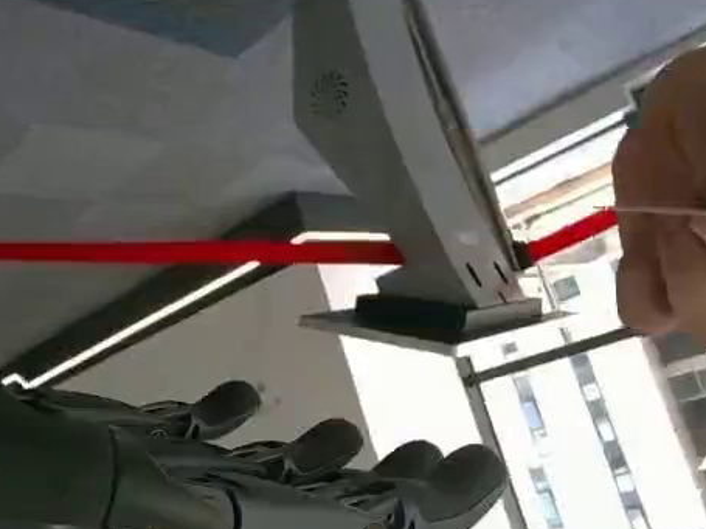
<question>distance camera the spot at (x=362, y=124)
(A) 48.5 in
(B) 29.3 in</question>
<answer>A</answer>
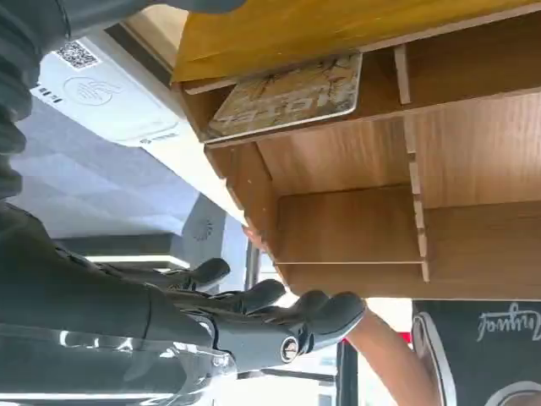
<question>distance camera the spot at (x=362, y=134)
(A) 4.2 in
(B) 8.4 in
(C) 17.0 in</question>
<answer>B</answer>
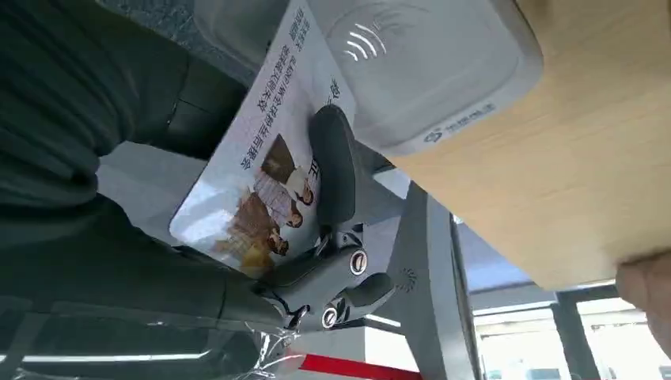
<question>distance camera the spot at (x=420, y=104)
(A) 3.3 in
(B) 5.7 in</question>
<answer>B</answer>
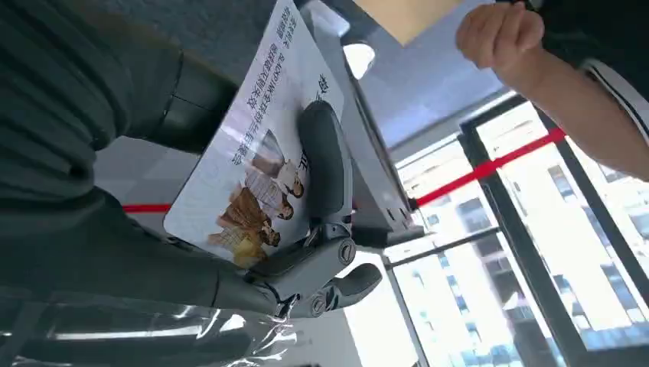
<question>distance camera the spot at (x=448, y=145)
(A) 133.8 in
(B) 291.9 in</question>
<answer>A</answer>
